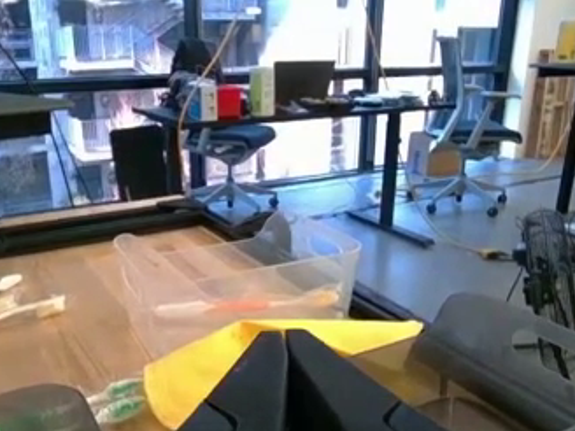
* **the yellow cloth at (184, 375) lateral displacement from the gripper axis:** left by 4.6cm
* **tool tip to the yellow cloth at (184, 375) along axis:** 23.6cm
* **Wrist camera up/down from the gripper's centerline toward the yellow cloth at (184, 375):** down
